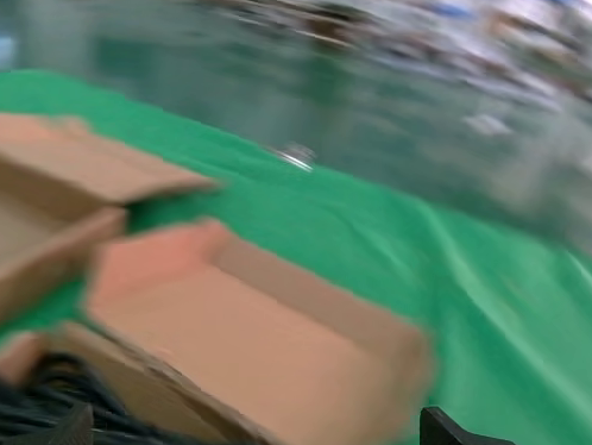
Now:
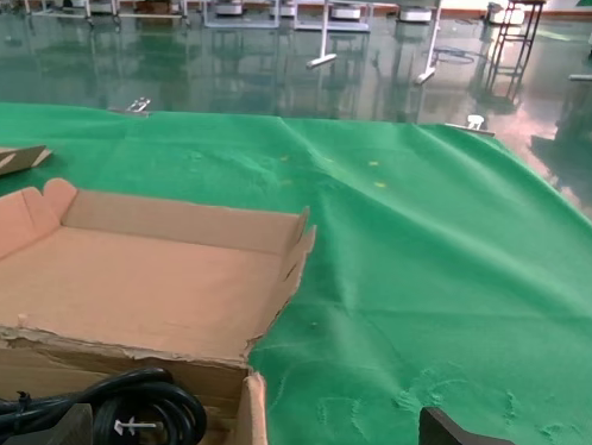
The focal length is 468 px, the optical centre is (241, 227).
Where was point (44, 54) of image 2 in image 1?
[219, 51]
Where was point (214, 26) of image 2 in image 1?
[387, 63]
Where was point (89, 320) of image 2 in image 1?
[216, 374]
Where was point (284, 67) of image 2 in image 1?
[444, 122]
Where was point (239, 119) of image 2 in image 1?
[389, 197]
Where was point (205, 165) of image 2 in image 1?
[344, 239]
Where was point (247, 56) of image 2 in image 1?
[409, 101]
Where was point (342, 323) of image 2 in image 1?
out of view
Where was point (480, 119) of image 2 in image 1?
out of view
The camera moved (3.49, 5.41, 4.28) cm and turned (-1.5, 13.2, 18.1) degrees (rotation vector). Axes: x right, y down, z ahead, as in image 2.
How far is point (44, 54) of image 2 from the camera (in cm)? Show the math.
Same point in image 1: (219, 51)
Lens distortion: small
Corrected for the turn = (219, 51) rotated by (1.5, -13.2, -18.1) degrees = (48, 62)
Disparity in y = 62 - 54 = 8 px, too small to triangulate
Estimated depth: about 373.9 cm
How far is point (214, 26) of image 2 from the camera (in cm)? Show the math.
Same point in image 1: (387, 63)
Lens distortion: small
Corrected for the turn = (387, 63) rotated by (1.5, -13.2, -18.1) degrees = (219, 35)
Disparity in y = 35 - 26 = 9 px, too small to triangulate
Estimated depth: about 437.0 cm
